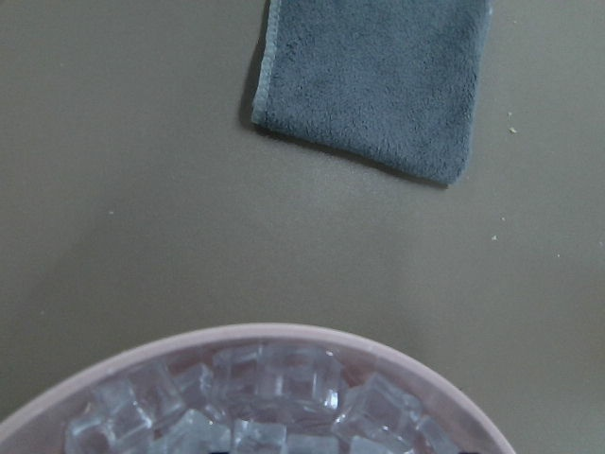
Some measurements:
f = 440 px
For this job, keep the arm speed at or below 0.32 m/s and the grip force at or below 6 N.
Tell me the distance between the camera and the point at <233, 67>. Use cm. 23.0 centimetres
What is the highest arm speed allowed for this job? The highest arm speed allowed is 0.32 m/s.
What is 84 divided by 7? 84 divided by 7 is 12.
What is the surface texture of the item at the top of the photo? It has a soft, fuzzy texture like terry or microfiber cloth.
Give me the difference in range between the point at <309, 272> and the ice at pixel <273, 388>, the first being farther. Use cm. 7.1 centimetres
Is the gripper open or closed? Can't tell from this view
Estimate depth: the point at <227, 195>. Use cm. 22.3 centimetres
Is the point at <124, 335> nearer than 13 centimetres to the camera or not? no
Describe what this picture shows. A folded blue-grey cloth lies on a plain grey surface, with a pale pinkish round container of clear, ice-like cubes at the bottom edge.
